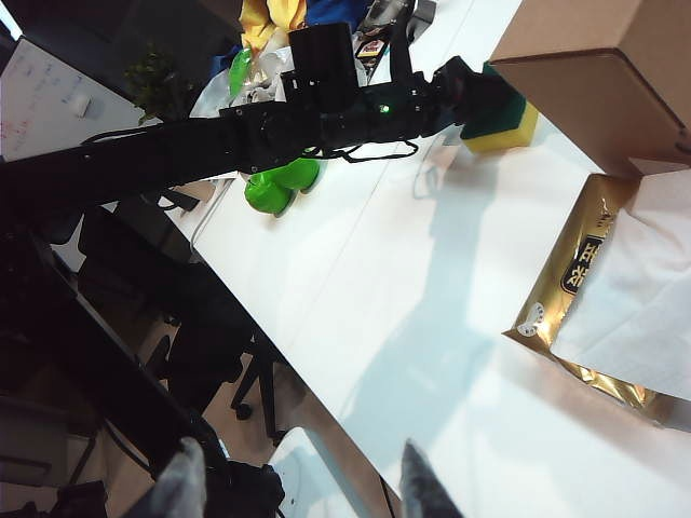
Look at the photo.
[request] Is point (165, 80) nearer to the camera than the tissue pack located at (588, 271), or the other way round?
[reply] tissue pack located at (588, 271)
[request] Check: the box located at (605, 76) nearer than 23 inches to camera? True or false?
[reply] true
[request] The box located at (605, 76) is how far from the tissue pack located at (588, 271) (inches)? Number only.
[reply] 4.7
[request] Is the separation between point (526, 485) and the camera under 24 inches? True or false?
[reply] true
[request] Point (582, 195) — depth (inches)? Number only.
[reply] 13.6
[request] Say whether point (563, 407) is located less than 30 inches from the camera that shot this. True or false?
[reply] true
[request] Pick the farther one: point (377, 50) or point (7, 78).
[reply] point (7, 78)
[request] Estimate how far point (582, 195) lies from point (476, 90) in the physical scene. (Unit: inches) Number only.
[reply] 7.1
